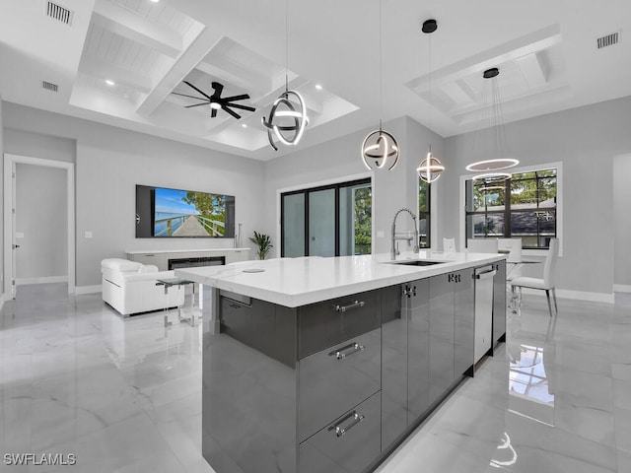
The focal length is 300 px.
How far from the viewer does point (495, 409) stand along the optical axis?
6.07 ft

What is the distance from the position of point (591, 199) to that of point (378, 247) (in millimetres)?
3521

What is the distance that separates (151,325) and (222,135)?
4697mm

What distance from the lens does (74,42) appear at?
3324 mm

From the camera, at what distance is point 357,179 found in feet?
20.5

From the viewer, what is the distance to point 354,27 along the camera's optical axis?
314 cm

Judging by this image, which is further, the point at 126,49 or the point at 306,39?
the point at 126,49

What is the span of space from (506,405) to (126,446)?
2.17m

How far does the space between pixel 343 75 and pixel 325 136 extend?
237 centimetres

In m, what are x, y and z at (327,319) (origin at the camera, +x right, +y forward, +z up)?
(0.04, 1.09, -0.30)

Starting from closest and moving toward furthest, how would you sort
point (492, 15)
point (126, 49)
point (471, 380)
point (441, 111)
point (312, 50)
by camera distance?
point (471, 380) < point (492, 15) < point (312, 50) < point (126, 49) < point (441, 111)

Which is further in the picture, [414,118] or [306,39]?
[414,118]

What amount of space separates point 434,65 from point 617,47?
6.43ft

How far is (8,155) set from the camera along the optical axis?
192 inches

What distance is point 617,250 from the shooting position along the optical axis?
19.4 ft

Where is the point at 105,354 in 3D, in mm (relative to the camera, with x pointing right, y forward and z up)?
(-1867, 2682, -1045)

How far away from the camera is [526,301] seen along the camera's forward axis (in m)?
4.98

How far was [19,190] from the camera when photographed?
6820 millimetres

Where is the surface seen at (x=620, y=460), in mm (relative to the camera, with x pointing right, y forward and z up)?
(1433, 1420, -1053)

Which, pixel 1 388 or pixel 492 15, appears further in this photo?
pixel 492 15

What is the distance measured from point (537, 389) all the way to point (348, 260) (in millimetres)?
1580

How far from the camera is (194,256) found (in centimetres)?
630

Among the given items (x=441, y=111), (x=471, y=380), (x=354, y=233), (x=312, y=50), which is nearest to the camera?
(x=471, y=380)
